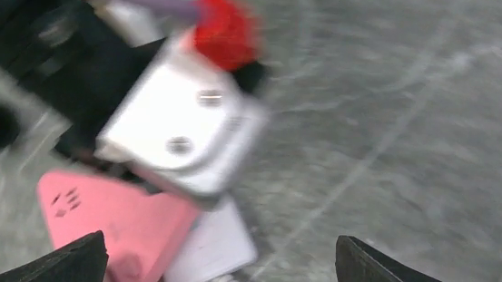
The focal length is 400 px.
Q: How far laterally do the gripper fingers have to travel to be aligned with the pink triangular power strip?
A: left: 0.115 meters
B: right: 0.115 meters
A: A
Q: Along the gripper's pointing direction, how far is the fingertip plane from the pink triangular power strip?
A: 0.356 meters
B: 0.068 meters
C: 0.205 meters
D: 0.118 meters
A: D
